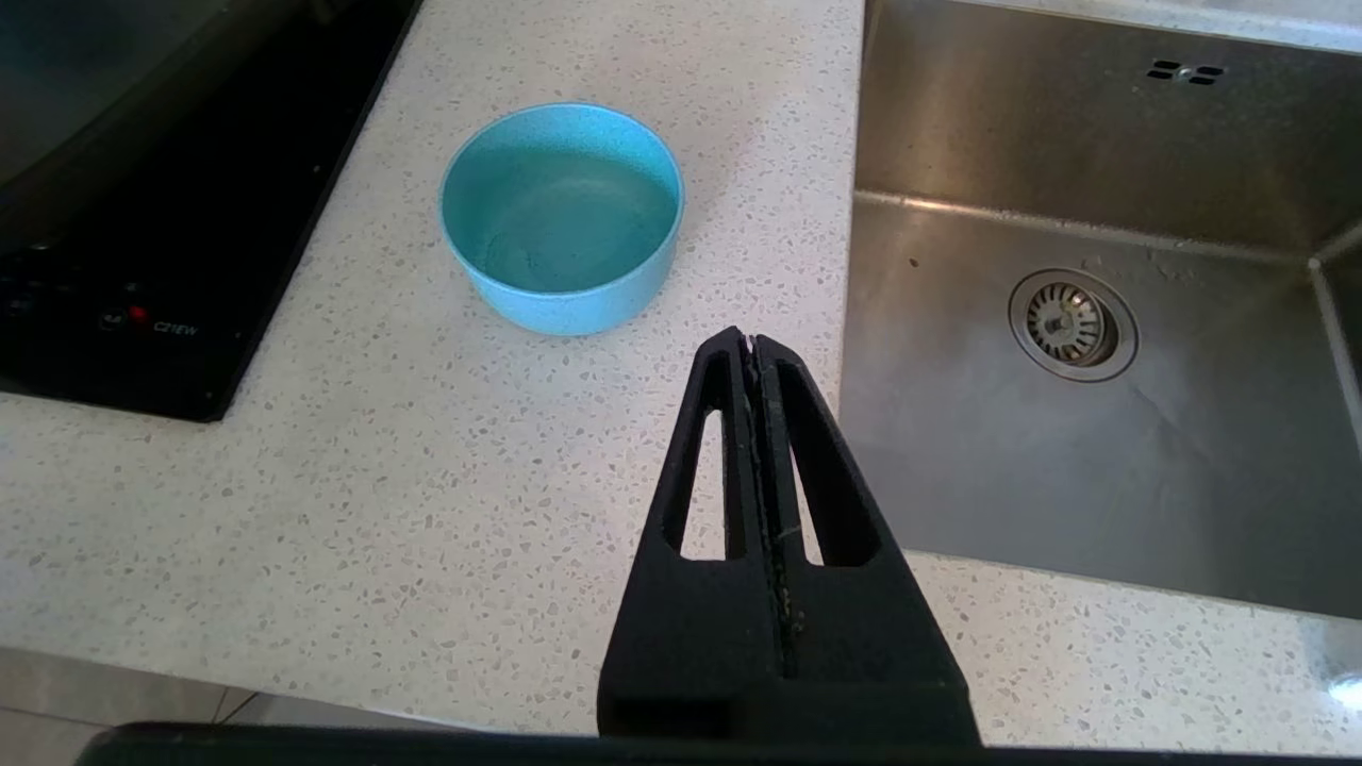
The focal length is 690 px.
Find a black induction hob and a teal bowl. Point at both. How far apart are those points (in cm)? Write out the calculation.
Black induction hob: pixel (139, 294), depth ≈ 33.4 cm
Teal bowl: pixel (560, 189), depth ≈ 34.9 cm
Gap across the image ≈ 21.0 cm
Depth gap = 34.9 - 33.4 = 1.5 cm
Distance = √(gap across the image² + depth gap²) = √(21.0² + 1.5²) = 21.1 cm
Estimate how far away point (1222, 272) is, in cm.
49.8
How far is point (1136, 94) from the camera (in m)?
0.432
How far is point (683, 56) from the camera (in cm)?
40.6
